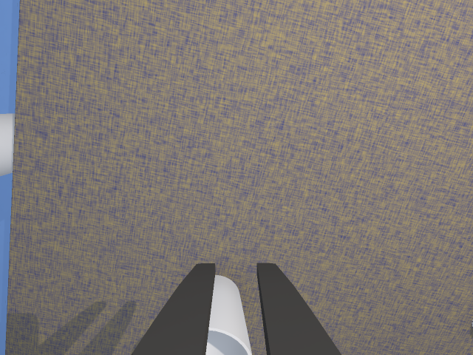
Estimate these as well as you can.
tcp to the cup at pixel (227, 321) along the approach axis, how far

0.127 m in the pointing direction.

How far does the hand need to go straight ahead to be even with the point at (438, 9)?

0.207 m.

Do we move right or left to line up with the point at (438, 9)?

Confirmed: right.

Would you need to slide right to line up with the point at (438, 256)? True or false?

true

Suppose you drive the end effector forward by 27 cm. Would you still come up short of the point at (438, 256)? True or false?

false

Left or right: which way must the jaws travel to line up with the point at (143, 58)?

That's left.

